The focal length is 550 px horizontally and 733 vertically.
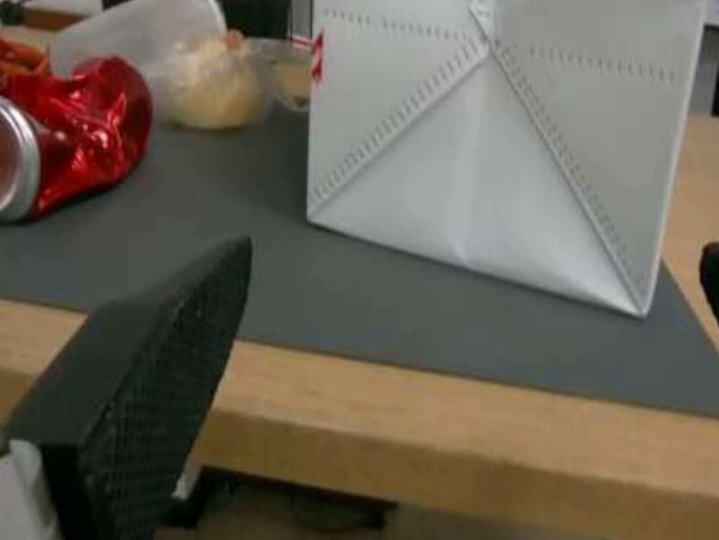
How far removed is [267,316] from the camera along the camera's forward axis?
25.5 centimetres

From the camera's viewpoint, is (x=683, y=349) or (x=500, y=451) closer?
(x=500, y=451)

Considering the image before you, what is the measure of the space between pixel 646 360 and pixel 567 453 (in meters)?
0.074

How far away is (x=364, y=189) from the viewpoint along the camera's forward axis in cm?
31.4

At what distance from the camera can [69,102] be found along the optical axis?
0.364 m

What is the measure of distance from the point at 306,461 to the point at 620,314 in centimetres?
16.8

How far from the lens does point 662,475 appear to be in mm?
180

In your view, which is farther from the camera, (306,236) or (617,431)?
(306,236)

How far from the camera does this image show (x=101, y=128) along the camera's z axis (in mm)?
370

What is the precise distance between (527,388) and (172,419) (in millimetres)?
161

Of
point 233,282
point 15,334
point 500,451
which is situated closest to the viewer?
point 233,282

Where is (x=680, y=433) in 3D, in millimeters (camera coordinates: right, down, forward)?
(123, 48, 198)

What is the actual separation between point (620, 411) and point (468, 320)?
0.248 ft

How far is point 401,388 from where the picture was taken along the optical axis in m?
0.217

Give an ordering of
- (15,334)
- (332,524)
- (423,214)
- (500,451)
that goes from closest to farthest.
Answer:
1. (500,451)
2. (15,334)
3. (423,214)
4. (332,524)

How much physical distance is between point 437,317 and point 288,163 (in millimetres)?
203

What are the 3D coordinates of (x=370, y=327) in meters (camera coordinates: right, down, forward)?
(0.006, 0.019, 0.251)

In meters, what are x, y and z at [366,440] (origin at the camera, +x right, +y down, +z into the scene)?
(0.003, 0.045, 0.196)

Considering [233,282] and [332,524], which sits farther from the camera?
[332,524]

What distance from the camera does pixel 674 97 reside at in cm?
22.9

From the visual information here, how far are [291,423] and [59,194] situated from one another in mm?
207

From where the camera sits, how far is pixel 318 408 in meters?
0.207

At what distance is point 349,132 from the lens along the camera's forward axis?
308 millimetres
